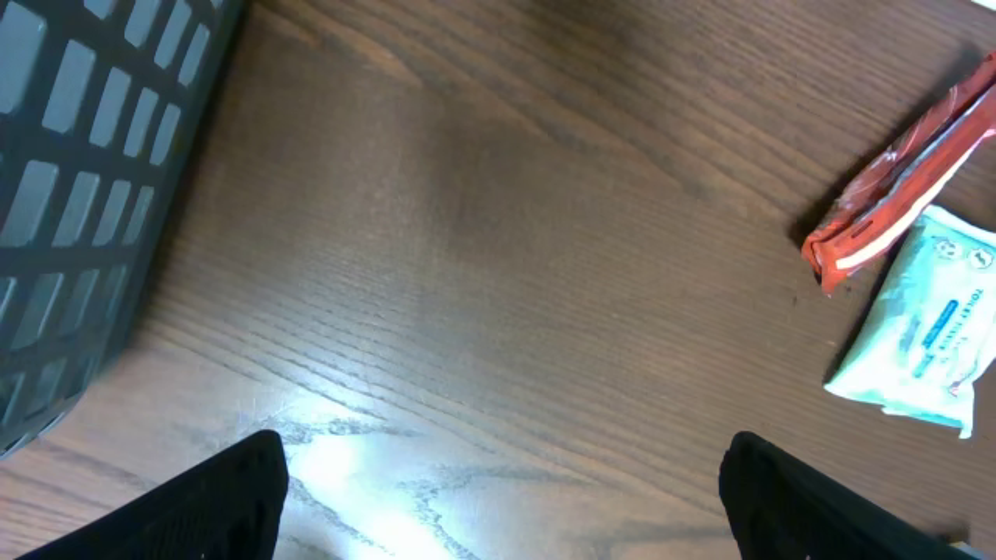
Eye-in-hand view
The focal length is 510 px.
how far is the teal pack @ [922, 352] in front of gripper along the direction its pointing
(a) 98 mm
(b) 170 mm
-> b
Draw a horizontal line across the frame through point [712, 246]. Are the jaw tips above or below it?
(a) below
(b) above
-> a
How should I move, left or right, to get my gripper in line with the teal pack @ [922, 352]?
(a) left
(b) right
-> b
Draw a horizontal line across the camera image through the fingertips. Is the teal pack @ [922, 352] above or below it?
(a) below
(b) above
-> b
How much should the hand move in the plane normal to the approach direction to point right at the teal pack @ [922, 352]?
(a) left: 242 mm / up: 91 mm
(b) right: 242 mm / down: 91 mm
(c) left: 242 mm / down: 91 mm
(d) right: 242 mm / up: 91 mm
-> b
